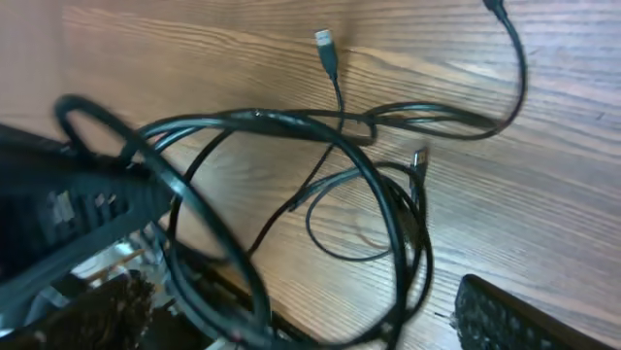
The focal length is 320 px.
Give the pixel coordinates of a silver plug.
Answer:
(324,40)

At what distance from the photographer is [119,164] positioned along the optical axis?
13.3 cm

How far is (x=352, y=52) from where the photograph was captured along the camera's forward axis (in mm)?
317

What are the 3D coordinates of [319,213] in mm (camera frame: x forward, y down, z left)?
(378, 48, -14)

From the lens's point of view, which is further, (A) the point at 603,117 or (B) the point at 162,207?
(A) the point at 603,117

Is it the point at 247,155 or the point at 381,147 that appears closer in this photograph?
the point at 381,147

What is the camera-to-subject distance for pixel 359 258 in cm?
36.0

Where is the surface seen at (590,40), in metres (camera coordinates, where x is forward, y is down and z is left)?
(0.221, -0.094, -0.200)

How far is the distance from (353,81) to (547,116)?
168 mm

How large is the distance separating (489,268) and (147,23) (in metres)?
0.564

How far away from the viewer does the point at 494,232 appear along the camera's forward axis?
0.912ft

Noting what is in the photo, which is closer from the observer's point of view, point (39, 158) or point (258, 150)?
point (39, 158)

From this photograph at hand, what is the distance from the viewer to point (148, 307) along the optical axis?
0.094 meters

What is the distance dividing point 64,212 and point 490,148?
29.1 centimetres

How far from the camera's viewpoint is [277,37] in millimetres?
362

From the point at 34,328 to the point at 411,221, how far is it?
11.77 inches

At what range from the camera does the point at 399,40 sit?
0.291m

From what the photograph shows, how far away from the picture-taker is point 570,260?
251mm
